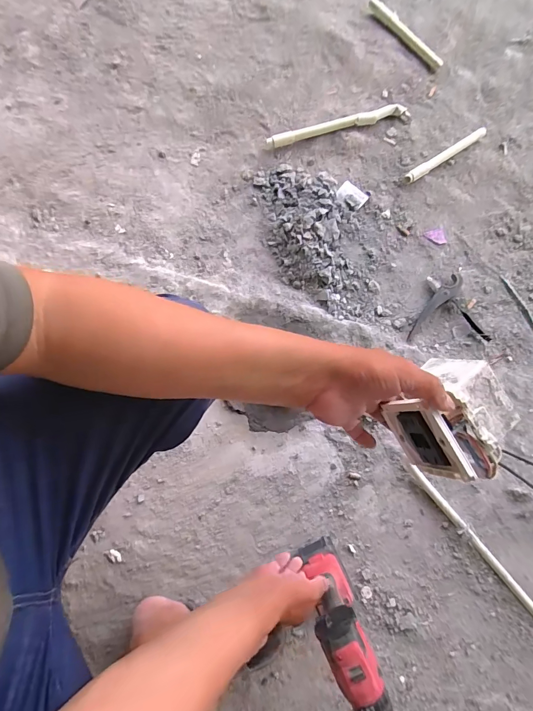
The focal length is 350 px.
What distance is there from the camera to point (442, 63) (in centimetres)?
80.4

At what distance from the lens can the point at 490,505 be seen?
2.219 feet

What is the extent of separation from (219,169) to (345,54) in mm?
396

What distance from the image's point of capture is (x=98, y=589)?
63.4cm

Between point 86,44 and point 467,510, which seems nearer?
point 467,510

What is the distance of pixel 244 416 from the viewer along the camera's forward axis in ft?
2.281

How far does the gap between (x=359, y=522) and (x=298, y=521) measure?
0.117m

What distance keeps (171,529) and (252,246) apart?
0.599 m

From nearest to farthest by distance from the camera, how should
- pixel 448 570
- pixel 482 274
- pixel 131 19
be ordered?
pixel 448 570 < pixel 482 274 < pixel 131 19

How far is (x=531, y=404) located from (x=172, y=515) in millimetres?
737

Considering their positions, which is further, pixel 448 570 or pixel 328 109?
pixel 328 109

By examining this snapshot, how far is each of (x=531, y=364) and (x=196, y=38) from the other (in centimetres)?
105.4

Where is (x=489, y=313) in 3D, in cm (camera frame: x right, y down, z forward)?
(47.5, -8.9, 75.0)

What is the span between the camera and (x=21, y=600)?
321 mm

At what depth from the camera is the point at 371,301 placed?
75.7 cm

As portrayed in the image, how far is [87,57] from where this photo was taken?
86.2cm

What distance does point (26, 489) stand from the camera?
327mm

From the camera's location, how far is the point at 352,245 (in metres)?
0.770

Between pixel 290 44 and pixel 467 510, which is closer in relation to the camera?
pixel 467 510

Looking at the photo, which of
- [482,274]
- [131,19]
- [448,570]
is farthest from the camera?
[131,19]

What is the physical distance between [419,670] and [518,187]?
100.2 centimetres

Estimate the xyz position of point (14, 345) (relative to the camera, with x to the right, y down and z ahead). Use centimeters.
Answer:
(-17.5, -0.7, 24.4)

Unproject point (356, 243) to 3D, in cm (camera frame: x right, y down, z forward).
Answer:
(19.7, -24.5, 77.2)
